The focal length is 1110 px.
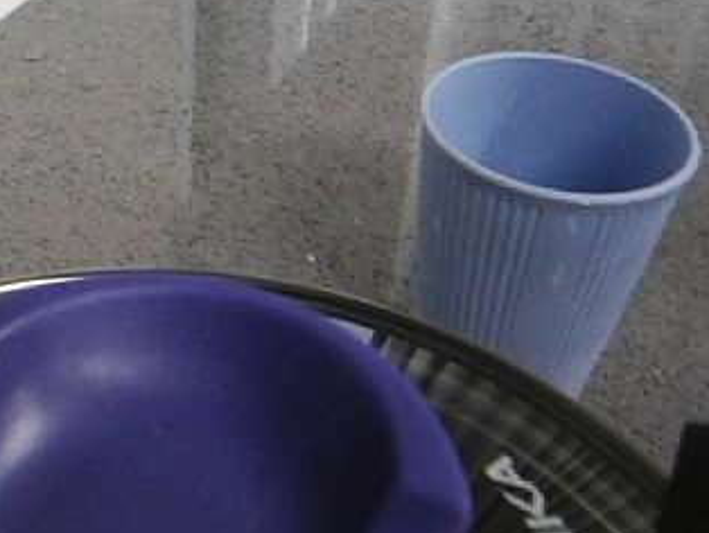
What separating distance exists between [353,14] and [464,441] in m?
0.483

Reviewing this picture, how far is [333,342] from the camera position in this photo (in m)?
0.110

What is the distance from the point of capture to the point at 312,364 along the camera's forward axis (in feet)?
0.360

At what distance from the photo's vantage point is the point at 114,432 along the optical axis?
4.27 inches

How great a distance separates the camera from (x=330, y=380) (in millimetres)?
109

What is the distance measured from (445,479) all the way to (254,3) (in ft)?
1.786

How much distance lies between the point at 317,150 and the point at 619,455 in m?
0.359

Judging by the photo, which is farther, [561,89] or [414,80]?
[414,80]

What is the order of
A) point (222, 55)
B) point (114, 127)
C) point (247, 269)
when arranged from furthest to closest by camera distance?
1. point (222, 55)
2. point (114, 127)
3. point (247, 269)

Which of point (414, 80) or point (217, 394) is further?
point (414, 80)

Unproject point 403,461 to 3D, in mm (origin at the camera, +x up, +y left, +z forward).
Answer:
(-17, -4, 102)

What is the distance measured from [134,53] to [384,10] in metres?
0.152

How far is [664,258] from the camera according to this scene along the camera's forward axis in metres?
0.473

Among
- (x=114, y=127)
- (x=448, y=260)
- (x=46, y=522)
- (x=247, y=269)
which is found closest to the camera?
(x=46, y=522)

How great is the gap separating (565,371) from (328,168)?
6.81 inches

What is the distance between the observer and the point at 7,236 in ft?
1.424

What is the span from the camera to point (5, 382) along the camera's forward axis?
107 mm

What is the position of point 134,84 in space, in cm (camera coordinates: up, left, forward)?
(8.9, 10.8, 53.5)

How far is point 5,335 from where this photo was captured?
108 millimetres

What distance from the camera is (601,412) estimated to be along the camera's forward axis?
0.398 m

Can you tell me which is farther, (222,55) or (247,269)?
(222,55)

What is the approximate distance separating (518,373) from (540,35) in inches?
18.66

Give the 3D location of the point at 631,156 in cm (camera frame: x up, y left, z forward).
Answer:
(3.5, -8.7, 35.5)
